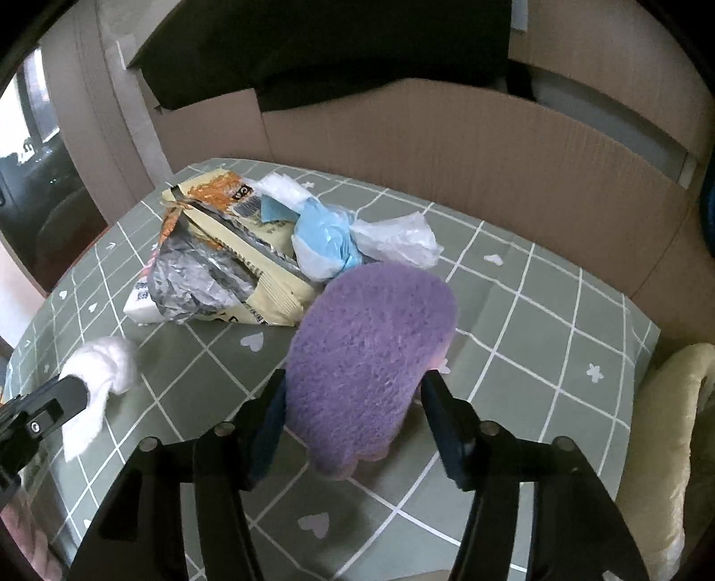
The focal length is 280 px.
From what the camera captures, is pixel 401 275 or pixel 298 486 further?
pixel 401 275

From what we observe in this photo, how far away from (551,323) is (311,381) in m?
0.150

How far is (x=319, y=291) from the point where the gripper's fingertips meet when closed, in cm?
5.8

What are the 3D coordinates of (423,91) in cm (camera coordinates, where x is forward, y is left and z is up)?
(16.0, -5.2, 16.1)

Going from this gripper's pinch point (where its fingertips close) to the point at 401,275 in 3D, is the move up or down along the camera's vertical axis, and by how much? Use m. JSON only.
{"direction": "up", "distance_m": 0.050}

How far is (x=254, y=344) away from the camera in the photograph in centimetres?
15.3

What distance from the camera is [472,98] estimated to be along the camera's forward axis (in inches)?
5.66

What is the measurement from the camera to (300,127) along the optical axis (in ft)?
0.839

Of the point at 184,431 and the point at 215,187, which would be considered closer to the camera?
the point at 184,431

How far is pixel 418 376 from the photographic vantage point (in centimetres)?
10.3

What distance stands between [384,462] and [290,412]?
50 millimetres

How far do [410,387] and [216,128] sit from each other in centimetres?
46.2

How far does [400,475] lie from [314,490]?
40 millimetres

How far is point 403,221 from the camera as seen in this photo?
0.186 metres

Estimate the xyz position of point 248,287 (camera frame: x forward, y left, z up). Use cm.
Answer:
(15.7, 6.5, 0.9)

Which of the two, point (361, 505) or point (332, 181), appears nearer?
point (361, 505)

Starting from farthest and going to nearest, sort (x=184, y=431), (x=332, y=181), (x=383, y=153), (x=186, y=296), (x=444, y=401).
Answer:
1. (x=332, y=181)
2. (x=383, y=153)
3. (x=186, y=296)
4. (x=184, y=431)
5. (x=444, y=401)

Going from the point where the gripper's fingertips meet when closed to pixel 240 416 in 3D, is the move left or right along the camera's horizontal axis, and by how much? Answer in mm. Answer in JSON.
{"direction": "left", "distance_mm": 39}

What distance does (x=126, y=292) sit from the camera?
7.45 inches

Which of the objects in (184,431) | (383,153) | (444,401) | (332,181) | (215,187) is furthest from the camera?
(332,181)

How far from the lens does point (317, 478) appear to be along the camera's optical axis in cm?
10.6

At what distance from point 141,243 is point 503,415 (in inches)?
14.15

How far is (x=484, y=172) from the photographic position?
0.182 meters

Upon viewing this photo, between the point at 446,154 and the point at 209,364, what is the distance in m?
0.230

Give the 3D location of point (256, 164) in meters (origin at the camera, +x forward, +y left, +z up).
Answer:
(0.313, 0.131, 0.183)

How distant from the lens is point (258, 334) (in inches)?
6.17

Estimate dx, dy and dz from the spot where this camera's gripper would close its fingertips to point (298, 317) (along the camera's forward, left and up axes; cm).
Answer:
(2.6, 3.4, 2.8)
